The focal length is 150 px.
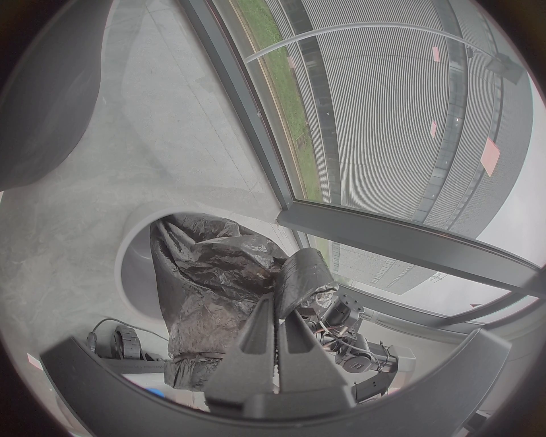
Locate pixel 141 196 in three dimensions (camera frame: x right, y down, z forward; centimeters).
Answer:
(-34.7, -6.0, 30.9)

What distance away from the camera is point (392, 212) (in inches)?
21.85

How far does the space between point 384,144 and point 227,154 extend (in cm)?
53.6

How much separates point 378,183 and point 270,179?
47.8 cm

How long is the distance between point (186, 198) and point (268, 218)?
0.453 m

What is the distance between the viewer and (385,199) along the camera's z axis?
52.9 centimetres

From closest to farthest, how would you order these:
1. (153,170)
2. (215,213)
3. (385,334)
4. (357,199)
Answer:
(153,170), (215,213), (357,199), (385,334)

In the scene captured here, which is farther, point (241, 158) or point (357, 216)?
point (357, 216)

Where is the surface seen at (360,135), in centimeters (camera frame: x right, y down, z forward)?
(28.3, -27.3, 39.8)

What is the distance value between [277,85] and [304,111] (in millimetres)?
130

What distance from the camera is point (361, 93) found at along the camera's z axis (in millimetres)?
296

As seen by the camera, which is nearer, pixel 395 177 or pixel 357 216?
pixel 395 177

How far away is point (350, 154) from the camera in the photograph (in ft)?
1.552

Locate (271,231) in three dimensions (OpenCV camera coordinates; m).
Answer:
(-0.010, 0.068, 0.842)

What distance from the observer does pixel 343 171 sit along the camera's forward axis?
54.9 cm

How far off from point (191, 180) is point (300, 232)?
2.697 ft

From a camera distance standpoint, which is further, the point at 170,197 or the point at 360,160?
the point at 360,160

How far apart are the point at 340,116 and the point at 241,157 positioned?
38.8cm

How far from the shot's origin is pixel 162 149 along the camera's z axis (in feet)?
1.060

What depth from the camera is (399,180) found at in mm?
429

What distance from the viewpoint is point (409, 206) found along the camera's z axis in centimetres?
48.0

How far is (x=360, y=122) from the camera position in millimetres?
365

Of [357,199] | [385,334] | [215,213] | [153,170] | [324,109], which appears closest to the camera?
[153,170]
